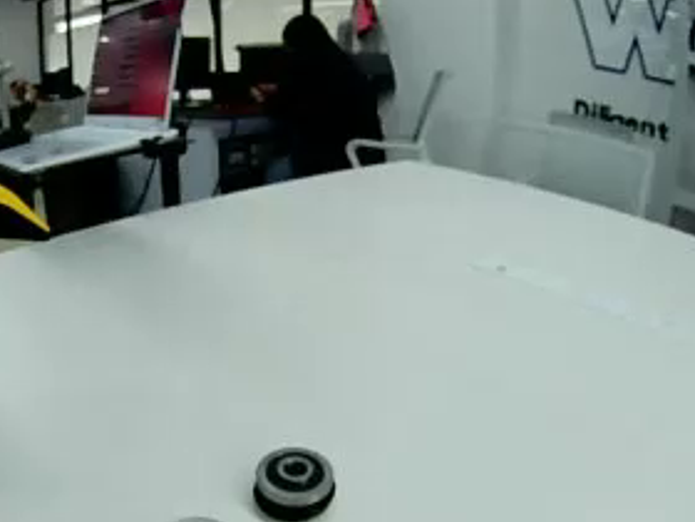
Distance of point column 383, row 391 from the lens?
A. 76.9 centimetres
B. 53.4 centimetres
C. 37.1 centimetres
C. 37.1 centimetres
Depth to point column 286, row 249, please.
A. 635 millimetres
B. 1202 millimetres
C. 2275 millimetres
A. 635 millimetres
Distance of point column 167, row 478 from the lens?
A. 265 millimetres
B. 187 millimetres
A. 265 millimetres
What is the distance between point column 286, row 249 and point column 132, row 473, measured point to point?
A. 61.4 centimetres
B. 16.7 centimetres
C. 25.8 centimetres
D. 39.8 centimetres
D. 39.8 centimetres
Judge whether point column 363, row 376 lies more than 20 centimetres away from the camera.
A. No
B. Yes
B. Yes
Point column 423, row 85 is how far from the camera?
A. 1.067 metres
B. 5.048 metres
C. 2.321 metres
C. 2.321 metres
